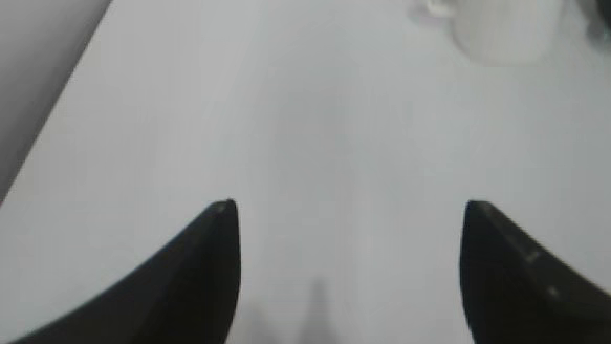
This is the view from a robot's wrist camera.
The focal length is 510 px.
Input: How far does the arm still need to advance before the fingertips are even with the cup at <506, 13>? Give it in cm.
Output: Measured along the approach axis, the fingertips are short of the cup at <506, 13> by 31.1 centimeters.
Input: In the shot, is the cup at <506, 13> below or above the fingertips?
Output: The cup at <506, 13> appears above the fingertips in the shot.
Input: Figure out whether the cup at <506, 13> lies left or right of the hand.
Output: From the hand's current position, the cup at <506, 13> is to the right.
